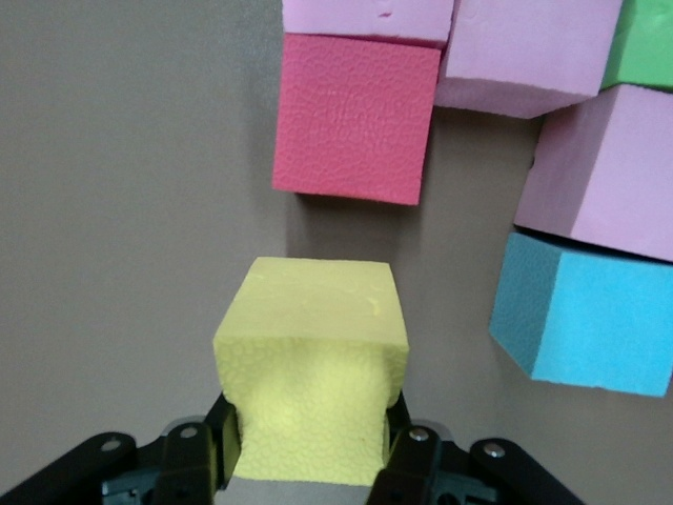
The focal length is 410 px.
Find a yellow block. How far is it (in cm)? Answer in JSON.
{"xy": [311, 347], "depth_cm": 12.9}
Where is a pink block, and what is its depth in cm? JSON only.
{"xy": [355, 97], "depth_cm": 15.5}
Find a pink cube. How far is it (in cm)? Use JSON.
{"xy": [524, 58], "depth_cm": 15.3}
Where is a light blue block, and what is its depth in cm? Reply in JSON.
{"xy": [583, 316], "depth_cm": 17.2}
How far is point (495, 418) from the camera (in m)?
0.248
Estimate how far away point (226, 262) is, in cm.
22.9
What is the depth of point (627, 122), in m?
0.157
